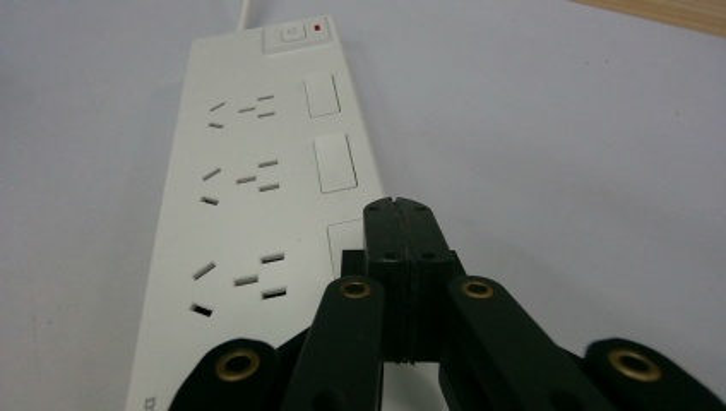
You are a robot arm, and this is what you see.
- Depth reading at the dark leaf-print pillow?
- I can't spot any dark leaf-print pillow.
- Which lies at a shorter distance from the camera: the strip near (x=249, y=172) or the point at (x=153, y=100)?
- The strip near (x=249, y=172).
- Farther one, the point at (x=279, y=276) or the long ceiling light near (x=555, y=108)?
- No long ceiling light in view, so I can't say.
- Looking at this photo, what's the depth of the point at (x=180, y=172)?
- 6.0 inches.
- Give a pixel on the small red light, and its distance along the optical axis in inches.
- (x=317, y=26), 8.1 inches
